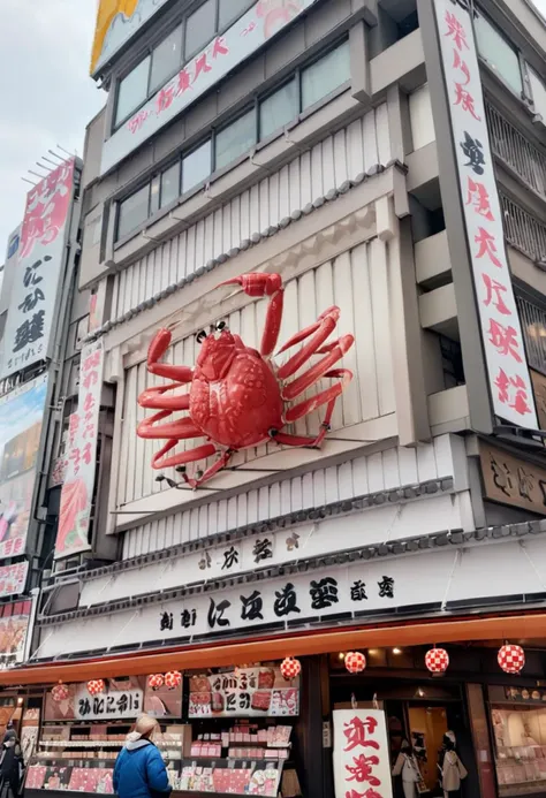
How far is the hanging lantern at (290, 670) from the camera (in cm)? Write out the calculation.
Edge pixels: (290, 656), (290, 681)
Actual size ≈ 34.4 cm
Size in the image = 681 - 656 = 25 px
Focal length ≈ 710 px
Depth = focal length · actual size / size in the image = 710 · 34.4 / 25 = 977.0 cm
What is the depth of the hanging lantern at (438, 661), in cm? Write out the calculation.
Edge pixels: (436, 647), (436, 675)
Actual size ≈ 34.4 cm
Size in the image = 675 - 647 = 28 px
Depth = focal length · actual size / size in the image = 710 · 34.4 / 28 = 872.3 cm
